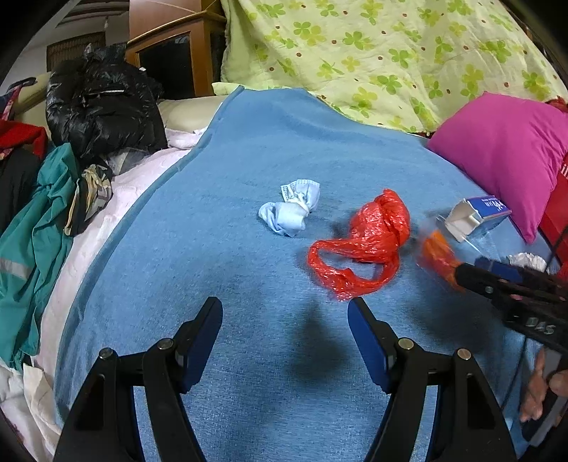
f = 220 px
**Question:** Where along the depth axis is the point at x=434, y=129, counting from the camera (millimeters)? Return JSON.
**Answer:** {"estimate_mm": 619}

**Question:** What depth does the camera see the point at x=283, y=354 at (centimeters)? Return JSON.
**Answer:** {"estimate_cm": 14.2}

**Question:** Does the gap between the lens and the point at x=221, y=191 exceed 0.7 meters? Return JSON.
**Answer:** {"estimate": false}

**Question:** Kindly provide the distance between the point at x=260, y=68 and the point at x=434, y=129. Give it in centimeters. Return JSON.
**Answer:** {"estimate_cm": 75.2}

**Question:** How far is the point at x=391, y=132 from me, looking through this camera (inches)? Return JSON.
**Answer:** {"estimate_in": 20.1}

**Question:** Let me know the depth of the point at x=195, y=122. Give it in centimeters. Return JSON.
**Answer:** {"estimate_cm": 49.9}

